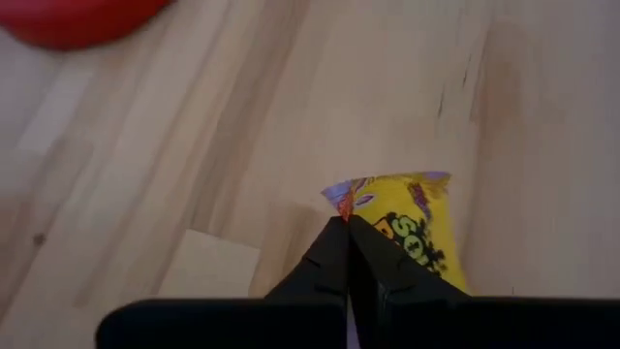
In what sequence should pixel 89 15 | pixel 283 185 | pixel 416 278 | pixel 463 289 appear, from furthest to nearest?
pixel 89 15
pixel 283 185
pixel 463 289
pixel 416 278

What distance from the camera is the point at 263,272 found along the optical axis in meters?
0.150

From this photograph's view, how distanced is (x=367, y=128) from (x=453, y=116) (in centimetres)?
4.7

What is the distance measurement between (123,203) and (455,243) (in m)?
0.171

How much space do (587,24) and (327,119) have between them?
16.4 centimetres

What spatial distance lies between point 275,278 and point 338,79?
0.377 ft

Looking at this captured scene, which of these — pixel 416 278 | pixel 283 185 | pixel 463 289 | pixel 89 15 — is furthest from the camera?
pixel 89 15

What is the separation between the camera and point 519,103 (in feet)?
0.557

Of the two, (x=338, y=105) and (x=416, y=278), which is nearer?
(x=416, y=278)

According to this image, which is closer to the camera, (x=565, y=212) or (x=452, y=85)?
(x=565, y=212)

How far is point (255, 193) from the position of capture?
16.3 centimetres

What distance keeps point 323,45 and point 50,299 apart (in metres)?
0.199

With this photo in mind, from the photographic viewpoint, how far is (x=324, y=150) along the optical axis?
6.63 inches

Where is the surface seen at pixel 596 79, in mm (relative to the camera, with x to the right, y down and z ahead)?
(157, -54, 171)

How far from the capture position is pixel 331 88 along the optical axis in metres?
0.180

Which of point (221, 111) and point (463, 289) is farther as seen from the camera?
point (221, 111)

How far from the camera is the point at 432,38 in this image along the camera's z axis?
187 millimetres

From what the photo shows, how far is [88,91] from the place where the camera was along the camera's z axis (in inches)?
7.53

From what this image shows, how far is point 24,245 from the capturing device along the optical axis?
163 mm

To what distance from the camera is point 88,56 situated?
20.0cm

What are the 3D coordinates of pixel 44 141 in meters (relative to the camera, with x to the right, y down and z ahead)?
(-0.157, -0.021, 0.182)

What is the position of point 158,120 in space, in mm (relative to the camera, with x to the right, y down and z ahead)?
(-89, -33, 181)

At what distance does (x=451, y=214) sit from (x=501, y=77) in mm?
87
